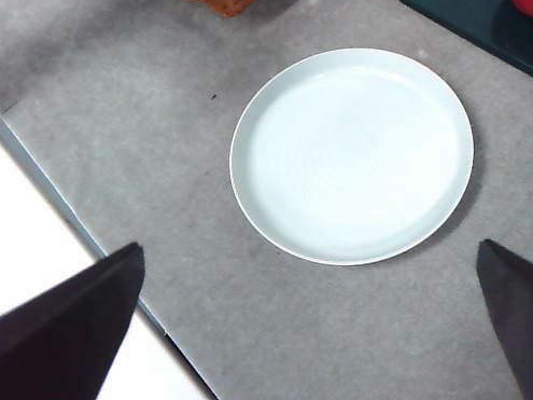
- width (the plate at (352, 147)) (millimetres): 185
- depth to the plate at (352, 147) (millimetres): 386
